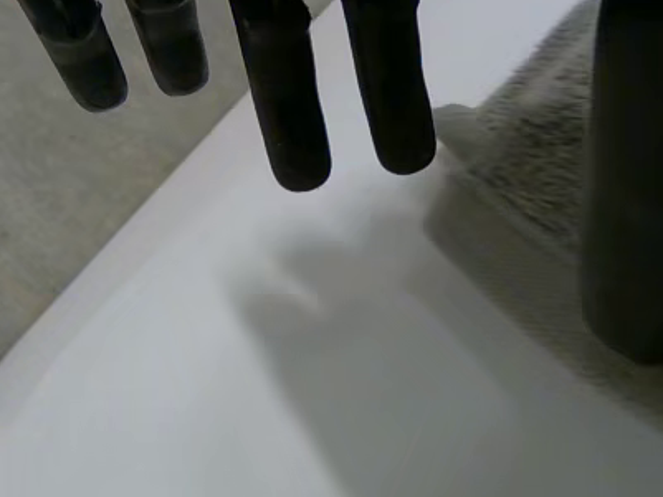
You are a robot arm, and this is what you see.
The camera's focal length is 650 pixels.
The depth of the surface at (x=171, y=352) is 26 cm.
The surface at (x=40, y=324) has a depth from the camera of 48 cm.
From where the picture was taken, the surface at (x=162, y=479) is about 21 cm away.
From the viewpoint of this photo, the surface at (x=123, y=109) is 48 cm away.
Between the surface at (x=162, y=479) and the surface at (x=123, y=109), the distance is 34 cm.
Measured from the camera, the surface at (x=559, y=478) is 11 cm away.
